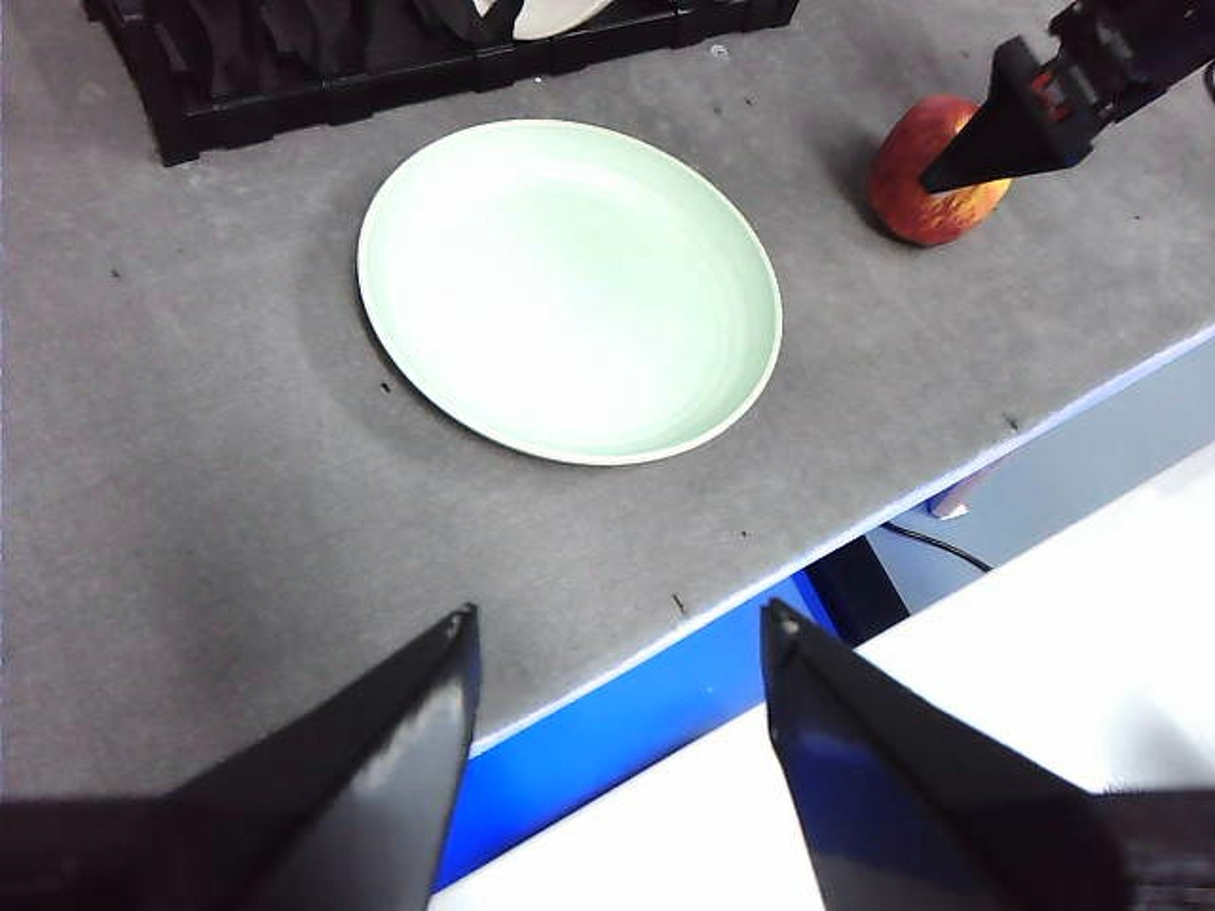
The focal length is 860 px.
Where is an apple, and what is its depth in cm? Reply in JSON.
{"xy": [931, 219], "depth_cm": 47.1}
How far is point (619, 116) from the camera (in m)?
0.494
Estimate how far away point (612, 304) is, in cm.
42.2
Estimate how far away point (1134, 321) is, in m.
0.513
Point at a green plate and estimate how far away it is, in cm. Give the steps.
Pixel: (566, 289)
Edge pixels: (363, 223), (774, 360)
Size in pixels = sqrt((774 - 363)^2 + (360 - 223)^2) = 433 px
Physical size ≈ 19.8 cm
Depth = focal length * physical size / size in pixels = 860 * 19.8 / 433 = 39.3 cm
